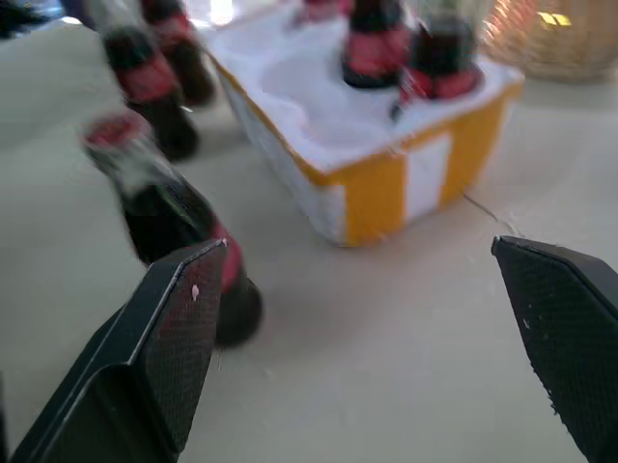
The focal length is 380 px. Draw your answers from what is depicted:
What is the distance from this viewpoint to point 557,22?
378 millimetres

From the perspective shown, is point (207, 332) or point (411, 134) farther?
point (411, 134)

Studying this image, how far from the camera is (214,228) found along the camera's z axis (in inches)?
8.03

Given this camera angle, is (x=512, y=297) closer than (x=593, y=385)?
No

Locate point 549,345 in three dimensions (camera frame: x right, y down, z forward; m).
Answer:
(0.050, 0.023, 0.077)

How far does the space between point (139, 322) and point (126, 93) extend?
0.34 m

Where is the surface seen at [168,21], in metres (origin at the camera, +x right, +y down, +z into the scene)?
(-0.142, -0.218, 0.391)

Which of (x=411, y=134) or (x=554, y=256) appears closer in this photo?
(x=554, y=256)

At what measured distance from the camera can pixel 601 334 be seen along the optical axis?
0.06 m

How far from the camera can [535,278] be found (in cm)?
8.2

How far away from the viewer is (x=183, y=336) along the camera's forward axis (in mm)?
70

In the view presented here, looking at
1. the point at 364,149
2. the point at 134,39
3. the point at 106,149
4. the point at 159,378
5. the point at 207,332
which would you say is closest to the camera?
the point at 159,378

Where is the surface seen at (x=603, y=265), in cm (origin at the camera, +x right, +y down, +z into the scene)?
(5.6, 0.6, 7.1)

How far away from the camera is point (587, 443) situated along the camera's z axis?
0.219ft

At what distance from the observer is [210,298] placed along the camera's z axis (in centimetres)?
8.7

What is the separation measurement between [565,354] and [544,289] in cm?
1.3

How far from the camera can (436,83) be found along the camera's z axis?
254 millimetres

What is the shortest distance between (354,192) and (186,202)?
110mm

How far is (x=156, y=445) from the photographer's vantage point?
2.54 inches

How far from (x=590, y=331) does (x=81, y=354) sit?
84mm

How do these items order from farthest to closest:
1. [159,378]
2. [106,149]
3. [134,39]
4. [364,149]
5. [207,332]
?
[134,39] → [364,149] → [106,149] → [207,332] → [159,378]

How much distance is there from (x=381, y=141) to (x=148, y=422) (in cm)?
21.4

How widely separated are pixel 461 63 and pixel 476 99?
26 millimetres
